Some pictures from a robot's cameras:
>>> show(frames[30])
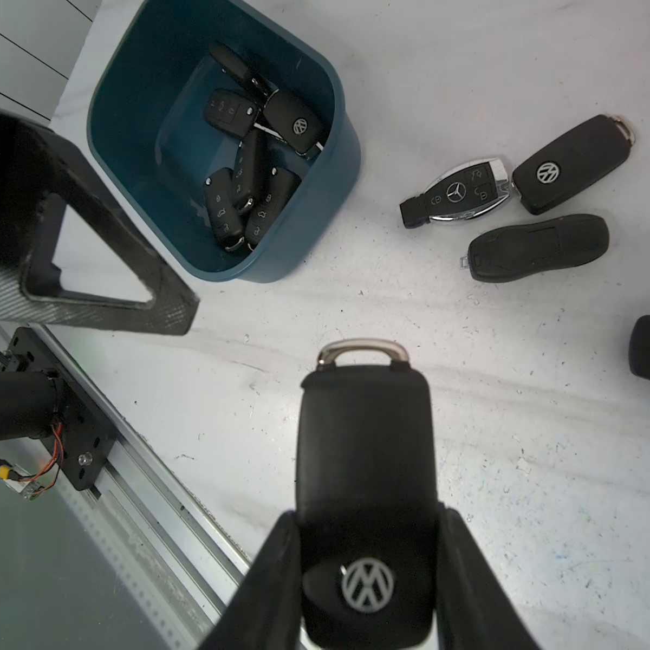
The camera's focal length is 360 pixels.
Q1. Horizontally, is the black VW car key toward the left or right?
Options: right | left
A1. right

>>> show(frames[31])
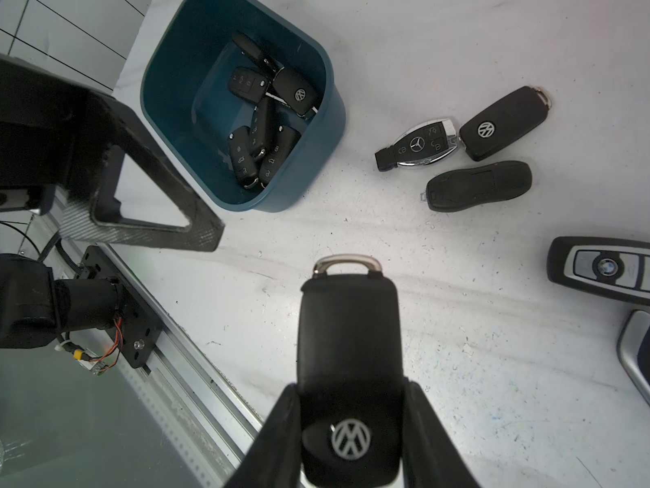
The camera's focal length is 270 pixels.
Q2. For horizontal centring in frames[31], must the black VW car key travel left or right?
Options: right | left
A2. left

